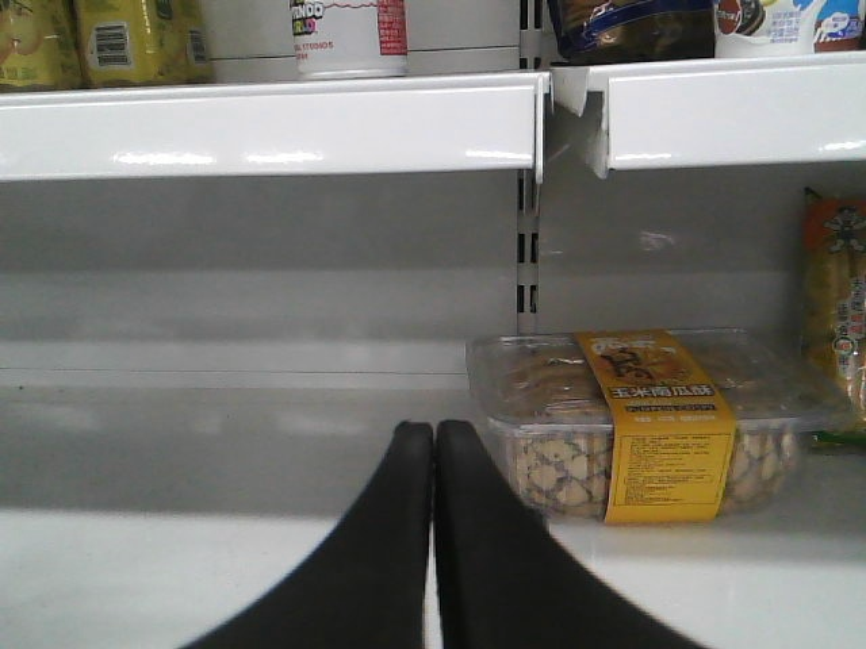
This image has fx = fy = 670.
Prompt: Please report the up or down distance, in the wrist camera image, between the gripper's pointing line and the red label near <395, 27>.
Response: up by 78mm

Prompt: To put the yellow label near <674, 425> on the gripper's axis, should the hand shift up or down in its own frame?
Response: down

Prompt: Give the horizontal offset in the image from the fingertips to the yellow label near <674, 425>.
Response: right by 151mm

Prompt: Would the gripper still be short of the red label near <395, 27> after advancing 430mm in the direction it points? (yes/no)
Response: no

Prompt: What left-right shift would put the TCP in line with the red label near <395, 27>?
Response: left by 14mm

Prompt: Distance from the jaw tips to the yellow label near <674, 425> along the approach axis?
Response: 254mm

